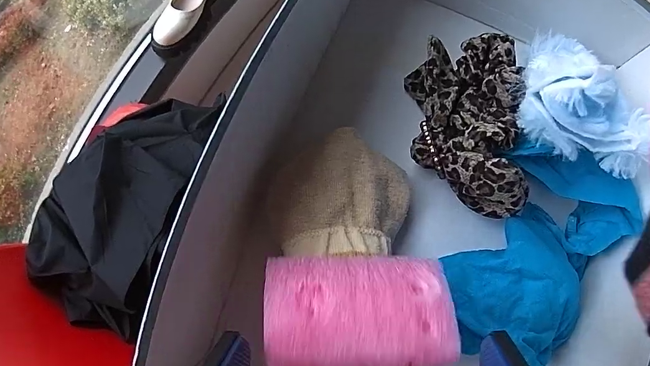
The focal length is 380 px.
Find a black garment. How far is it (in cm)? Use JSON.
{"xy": [105, 219], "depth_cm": 35.4}
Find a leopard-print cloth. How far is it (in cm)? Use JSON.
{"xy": [468, 101], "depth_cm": 20.1}
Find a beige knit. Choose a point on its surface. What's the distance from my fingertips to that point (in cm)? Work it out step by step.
Where the fingertips would meet: at (363, 338), depth ≈ 13.1 cm
Beige knit: at (340, 199), depth ≈ 18.2 cm
Ahead = object depth − fingertip depth = 18.2 − 13.1 = 5.1 cm
Right of the fingertips ≈ -1.1 cm
Down from the fingertips ≈ -5.3 cm
Distance = √(ahead² + right² + down²) = √(5.1² + (-1.1)² + (-5.3)²) = 7.4 cm
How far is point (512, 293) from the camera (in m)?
0.173
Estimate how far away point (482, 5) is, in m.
0.224
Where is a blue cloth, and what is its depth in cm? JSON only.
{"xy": [523, 290], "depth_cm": 17.4}
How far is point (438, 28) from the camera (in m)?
0.237
